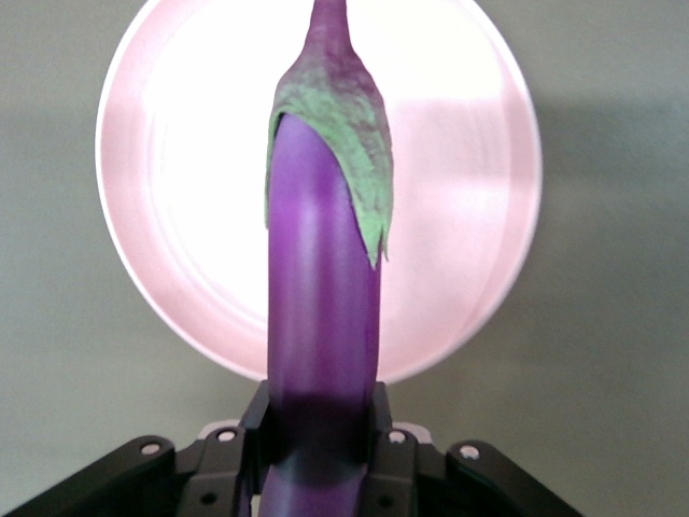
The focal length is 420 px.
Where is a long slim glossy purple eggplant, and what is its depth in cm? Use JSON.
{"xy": [324, 284], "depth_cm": 11.5}
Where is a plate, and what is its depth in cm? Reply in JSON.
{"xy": [197, 67], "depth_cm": 18.9}
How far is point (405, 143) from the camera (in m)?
0.190
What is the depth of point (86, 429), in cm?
27.8
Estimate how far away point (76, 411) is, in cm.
27.5
